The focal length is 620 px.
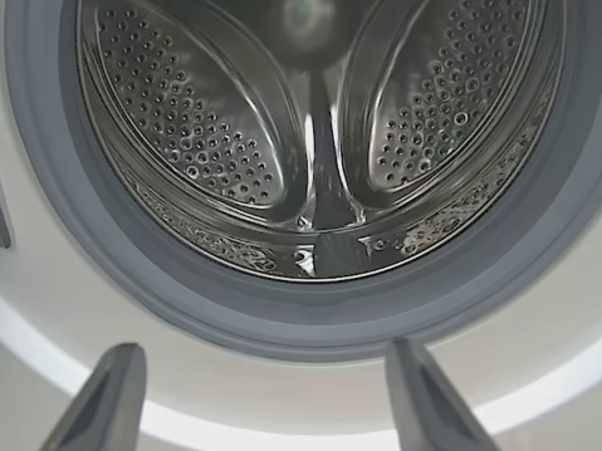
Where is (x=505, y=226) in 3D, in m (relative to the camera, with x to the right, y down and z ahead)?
(0.119, 0.002, 0.371)

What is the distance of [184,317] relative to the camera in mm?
386

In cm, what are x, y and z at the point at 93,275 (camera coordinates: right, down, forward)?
(-12.9, 3.1, 37.4)

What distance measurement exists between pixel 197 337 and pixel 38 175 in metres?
0.142

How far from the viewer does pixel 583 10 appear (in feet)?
1.069

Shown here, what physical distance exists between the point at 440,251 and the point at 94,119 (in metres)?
0.225

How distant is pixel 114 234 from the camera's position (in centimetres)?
36.3

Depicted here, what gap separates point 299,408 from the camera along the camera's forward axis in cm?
40.8

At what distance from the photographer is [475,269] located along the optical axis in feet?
1.255

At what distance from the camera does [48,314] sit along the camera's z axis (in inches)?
14.89

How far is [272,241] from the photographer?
40.4 centimetres

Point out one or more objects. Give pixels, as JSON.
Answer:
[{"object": "drum paddles", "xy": [192, 99]}]

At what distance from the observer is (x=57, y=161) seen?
1.120ft

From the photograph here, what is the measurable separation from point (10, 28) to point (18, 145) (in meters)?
0.062

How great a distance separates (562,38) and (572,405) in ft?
0.764
